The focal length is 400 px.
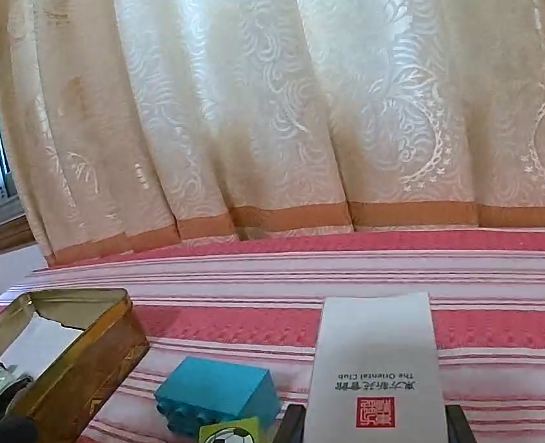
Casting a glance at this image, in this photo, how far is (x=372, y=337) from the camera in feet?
0.41

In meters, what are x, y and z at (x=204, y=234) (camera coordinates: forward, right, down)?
(0.545, -0.094, 0.015)

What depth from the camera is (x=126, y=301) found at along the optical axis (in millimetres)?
300

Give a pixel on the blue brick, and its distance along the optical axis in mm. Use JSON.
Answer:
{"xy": [219, 392], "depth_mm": 200}

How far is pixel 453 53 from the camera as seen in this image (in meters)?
0.37

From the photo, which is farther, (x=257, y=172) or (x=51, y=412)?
(x=257, y=172)

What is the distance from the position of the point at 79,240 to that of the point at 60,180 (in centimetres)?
10.9

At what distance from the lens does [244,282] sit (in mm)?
403

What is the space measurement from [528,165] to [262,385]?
375 millimetres

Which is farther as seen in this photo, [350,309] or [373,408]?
[350,309]

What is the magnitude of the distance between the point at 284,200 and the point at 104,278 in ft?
0.91

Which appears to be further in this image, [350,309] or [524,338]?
[524,338]

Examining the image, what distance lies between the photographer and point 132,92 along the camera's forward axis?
1.621 feet

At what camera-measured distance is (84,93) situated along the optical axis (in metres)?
0.52

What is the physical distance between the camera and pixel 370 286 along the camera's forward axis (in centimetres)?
33.5

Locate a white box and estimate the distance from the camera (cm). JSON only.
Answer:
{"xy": [375, 385], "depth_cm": 10.6}

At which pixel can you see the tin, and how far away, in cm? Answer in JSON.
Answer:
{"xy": [102, 385], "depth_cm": 26.1}

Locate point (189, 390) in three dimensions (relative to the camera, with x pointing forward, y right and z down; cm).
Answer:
(20.7, -5.0, 9.1)

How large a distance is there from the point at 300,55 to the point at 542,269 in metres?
0.33

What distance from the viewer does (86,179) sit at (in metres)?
0.58
